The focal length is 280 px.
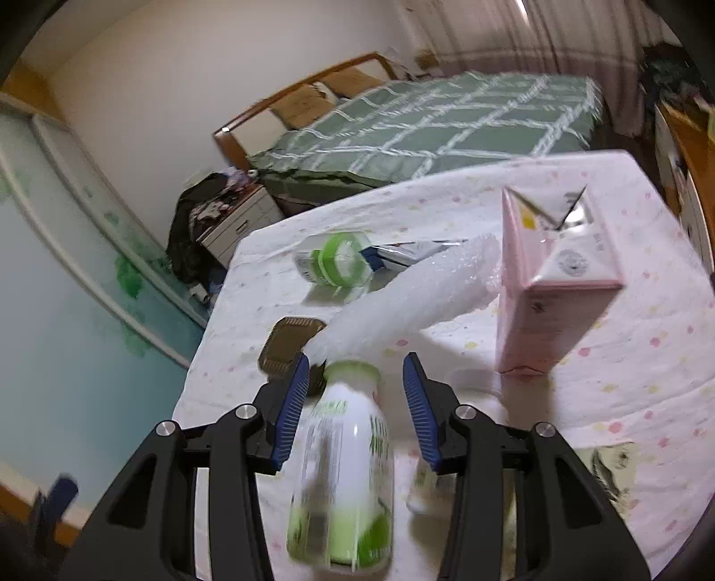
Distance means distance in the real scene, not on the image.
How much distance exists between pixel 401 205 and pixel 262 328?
22.3 cm

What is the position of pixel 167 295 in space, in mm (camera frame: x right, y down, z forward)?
(-1066, 19, 1301)

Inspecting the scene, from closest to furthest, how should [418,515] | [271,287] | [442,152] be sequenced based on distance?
[418,515] → [271,287] → [442,152]

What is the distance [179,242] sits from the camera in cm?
164.9

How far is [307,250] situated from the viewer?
282 mm

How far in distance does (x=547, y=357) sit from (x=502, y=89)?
1.750m

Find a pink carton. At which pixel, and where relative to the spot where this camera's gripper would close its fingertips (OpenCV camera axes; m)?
(554, 286), offset (0.060, -0.038, -0.061)

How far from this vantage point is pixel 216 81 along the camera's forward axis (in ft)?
4.930

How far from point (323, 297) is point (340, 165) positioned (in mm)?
983

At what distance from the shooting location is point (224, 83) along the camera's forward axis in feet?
5.071

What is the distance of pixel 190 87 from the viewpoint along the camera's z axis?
1.404 metres

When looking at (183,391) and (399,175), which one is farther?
(399,175)

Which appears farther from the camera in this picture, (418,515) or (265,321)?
(265,321)

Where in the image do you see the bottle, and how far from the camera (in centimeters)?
(344, 474), 12.2 centimeters

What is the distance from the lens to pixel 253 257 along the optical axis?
1.375ft

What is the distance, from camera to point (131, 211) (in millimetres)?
1523

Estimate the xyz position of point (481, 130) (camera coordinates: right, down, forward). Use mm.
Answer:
(459, -585, 791)

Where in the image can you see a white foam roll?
(402,295)

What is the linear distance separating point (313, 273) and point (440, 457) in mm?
241

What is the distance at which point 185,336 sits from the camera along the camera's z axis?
121.8cm
